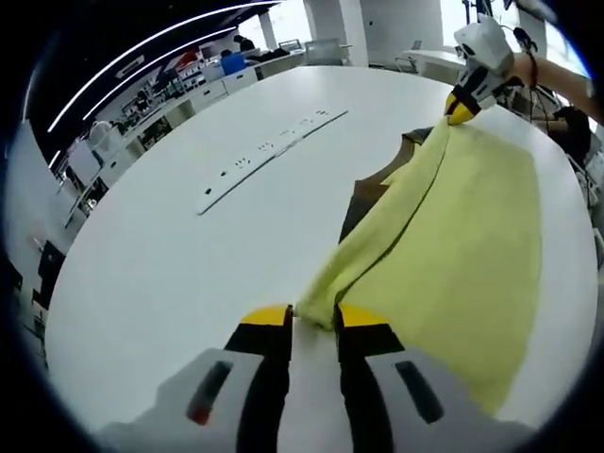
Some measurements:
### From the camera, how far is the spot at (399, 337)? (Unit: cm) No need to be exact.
10

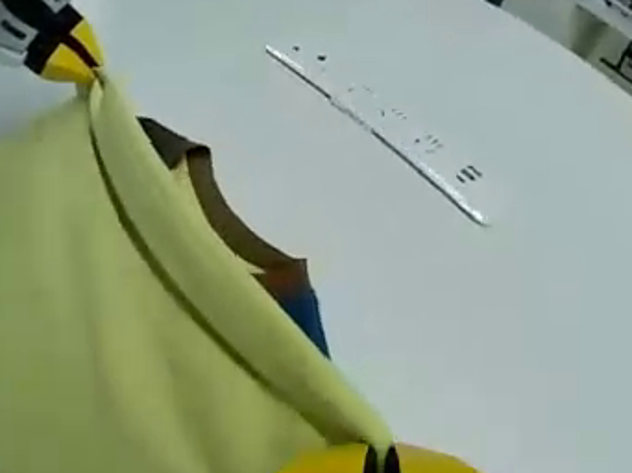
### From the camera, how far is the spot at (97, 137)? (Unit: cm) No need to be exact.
23

